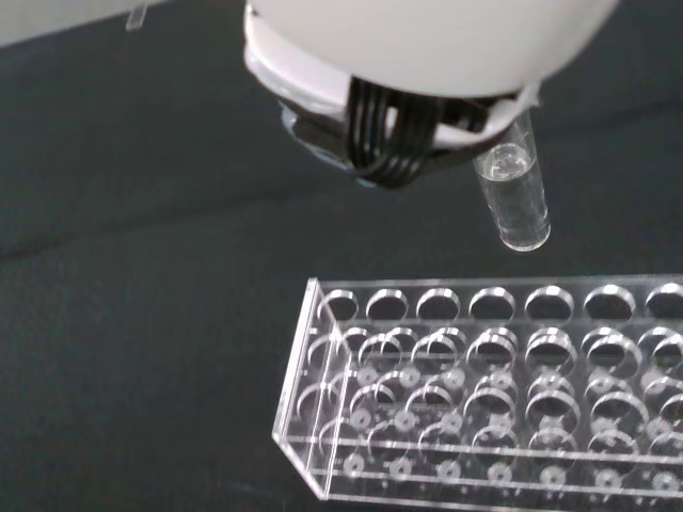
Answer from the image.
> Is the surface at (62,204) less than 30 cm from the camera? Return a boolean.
False
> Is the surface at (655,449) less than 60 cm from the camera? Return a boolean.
True
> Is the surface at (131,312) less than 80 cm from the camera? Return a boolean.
True
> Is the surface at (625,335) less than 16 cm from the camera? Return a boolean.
False
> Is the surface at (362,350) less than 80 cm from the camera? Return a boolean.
True
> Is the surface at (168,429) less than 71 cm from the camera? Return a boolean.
True
